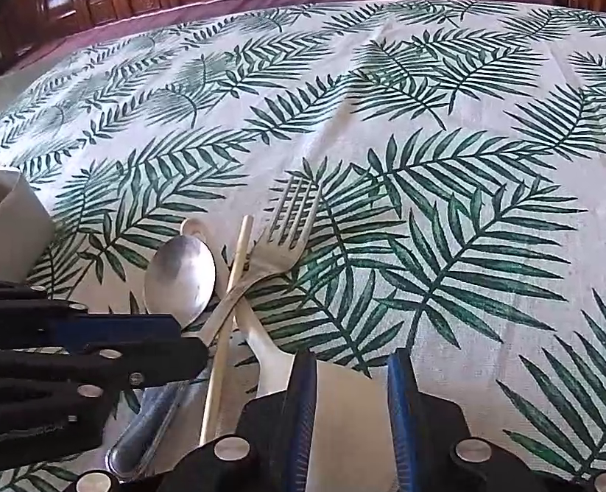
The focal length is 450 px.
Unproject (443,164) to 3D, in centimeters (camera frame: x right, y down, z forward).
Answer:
(8.6, -5.0, 26.6)

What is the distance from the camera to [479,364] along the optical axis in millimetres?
172

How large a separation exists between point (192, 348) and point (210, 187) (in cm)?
14.2

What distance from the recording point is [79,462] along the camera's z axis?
17.8cm

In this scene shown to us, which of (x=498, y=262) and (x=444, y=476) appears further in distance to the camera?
(x=498, y=262)

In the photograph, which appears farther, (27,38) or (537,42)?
(27,38)

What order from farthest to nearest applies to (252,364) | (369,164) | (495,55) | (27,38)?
(27,38), (495,55), (369,164), (252,364)

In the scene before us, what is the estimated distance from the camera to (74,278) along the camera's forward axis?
10.58 inches

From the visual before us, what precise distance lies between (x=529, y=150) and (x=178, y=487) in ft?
0.887

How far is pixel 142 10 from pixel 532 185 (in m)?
1.531

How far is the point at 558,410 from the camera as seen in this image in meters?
0.149

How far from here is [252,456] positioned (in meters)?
0.075

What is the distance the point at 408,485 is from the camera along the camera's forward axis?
0.232 ft

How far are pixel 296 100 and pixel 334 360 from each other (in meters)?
0.240

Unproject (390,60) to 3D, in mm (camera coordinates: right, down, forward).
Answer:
(77, -169, 384)

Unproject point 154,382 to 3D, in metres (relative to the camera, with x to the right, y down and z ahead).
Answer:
(-0.057, 0.051, 0.162)

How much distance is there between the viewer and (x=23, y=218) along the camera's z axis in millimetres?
275

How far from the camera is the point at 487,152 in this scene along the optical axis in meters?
0.264

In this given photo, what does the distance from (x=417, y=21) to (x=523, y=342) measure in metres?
0.402

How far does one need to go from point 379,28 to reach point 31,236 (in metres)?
0.395

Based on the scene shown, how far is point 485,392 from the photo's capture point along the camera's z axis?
16.3 cm

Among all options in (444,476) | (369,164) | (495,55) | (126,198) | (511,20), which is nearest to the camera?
(444,476)
